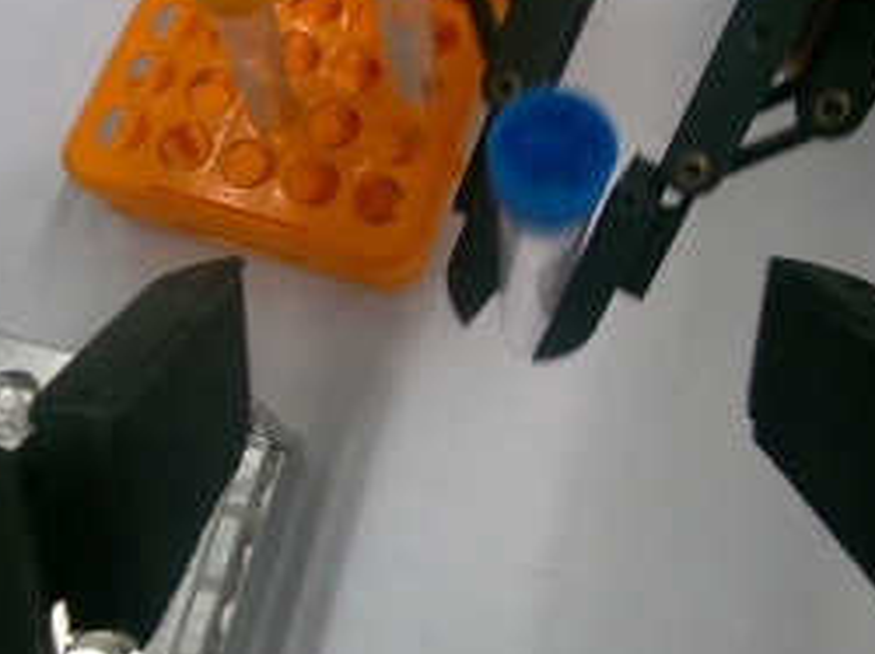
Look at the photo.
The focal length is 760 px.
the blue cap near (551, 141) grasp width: 16 millimeters.
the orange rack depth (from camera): 253 millimeters.
